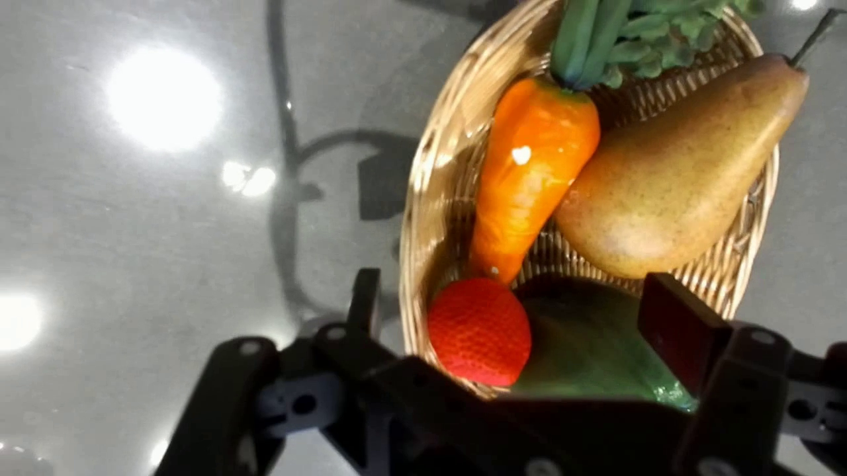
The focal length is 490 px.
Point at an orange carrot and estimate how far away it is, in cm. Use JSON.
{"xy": [529, 165], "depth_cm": 18.8}
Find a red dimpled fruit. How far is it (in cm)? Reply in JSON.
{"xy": [480, 330], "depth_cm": 19.2}
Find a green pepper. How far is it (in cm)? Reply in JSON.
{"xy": [583, 338], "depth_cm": 20.2}
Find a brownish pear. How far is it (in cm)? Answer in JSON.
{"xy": [662, 191], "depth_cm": 18.8}
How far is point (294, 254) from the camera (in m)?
0.24
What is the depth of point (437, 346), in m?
0.20
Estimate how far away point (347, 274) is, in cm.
24.6
